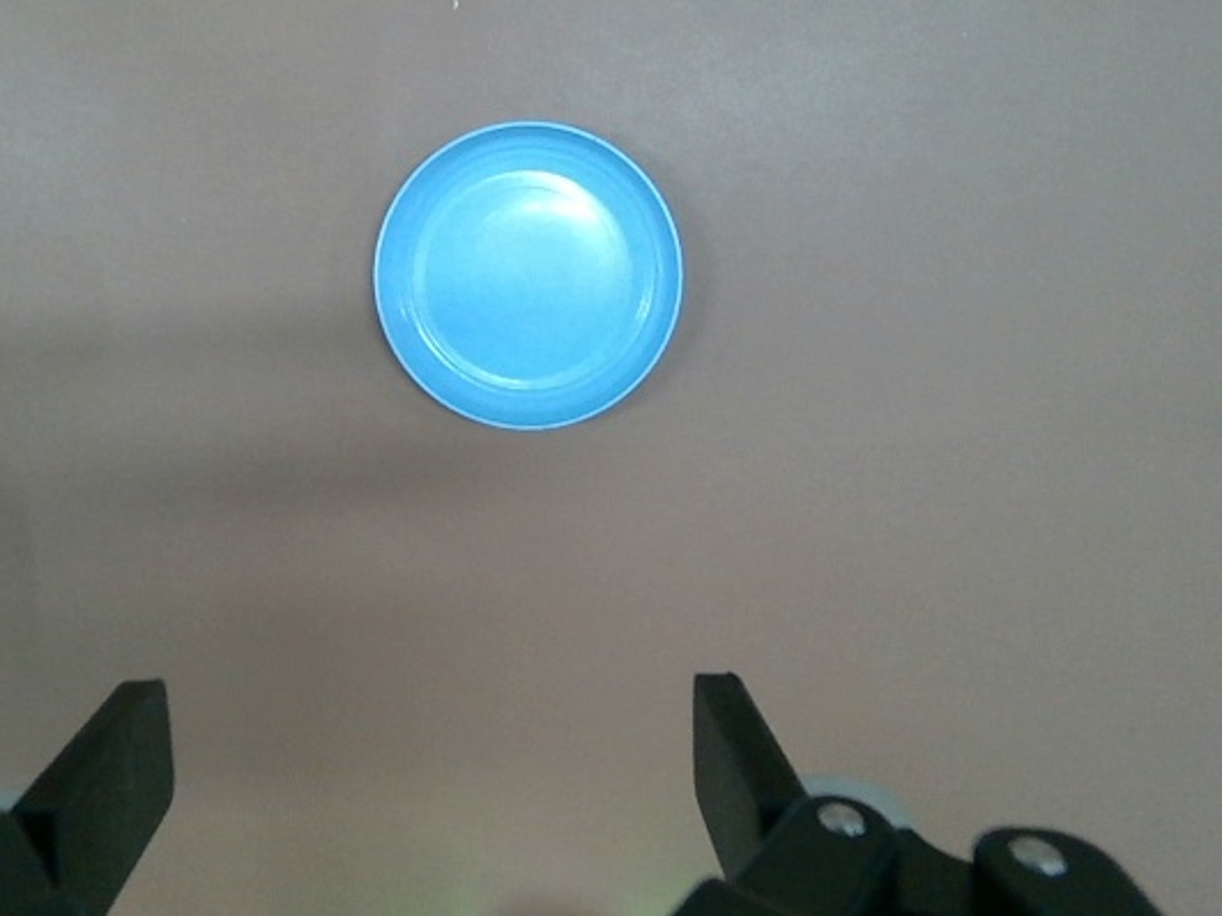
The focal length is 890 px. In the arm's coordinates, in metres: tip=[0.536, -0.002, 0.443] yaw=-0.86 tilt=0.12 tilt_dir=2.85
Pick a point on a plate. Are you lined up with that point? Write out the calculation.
Plate: pixel (528, 277)
Spot straight below the gripper: (536, 337)
Gap right in the picture ~ -0.006 m
Gap up in the picture ~ 0.039 m
Picture right, in the arm's axes = (cos(yaw), sin(yaw)) = (cos(-0.86), sin(-0.86)) = (0.652, -0.758)
Picture up, in the arm's axes = (-sin(yaw), cos(yaw)) = (0.758, 0.652)
Move = gap right * picture right + gap up * picture up = -0.006 * (0.652, -0.758) + 0.039 * (0.758, 0.652) = (0.026, 0.030) m
Target = tip + move = (0.536, -0.002) + (0.026, 0.030) = (0.562, 0.028) m
Length of the move = sqrt(0.026**2 + 0.030**2) = 0.040 m
Lined up (within 0.02 m)? 0.040 >= 0.02, so no
